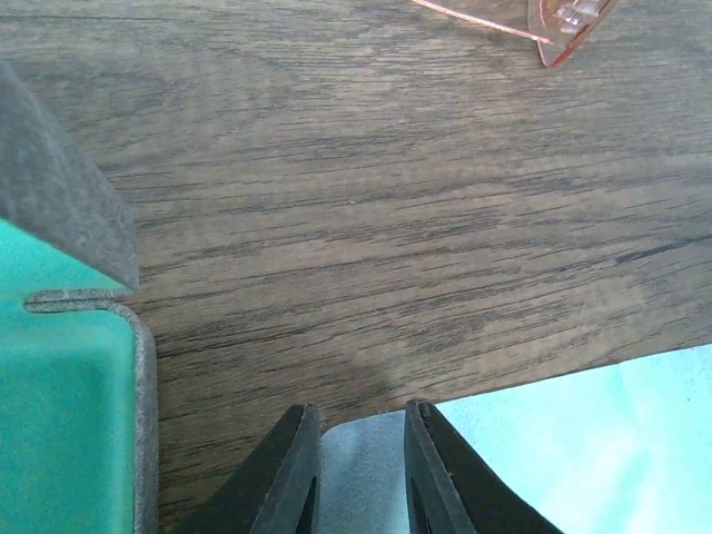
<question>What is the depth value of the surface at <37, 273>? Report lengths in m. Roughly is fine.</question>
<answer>0.07m</answer>
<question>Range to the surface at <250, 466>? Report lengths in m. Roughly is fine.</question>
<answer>0.07m</answer>
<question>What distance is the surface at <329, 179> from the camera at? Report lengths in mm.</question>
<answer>120mm</answer>
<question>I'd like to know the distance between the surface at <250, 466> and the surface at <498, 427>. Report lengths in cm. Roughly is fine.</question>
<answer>7cm</answer>
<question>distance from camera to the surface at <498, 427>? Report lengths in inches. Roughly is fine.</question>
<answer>4in</answer>
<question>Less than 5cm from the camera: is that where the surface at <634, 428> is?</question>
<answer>no</answer>
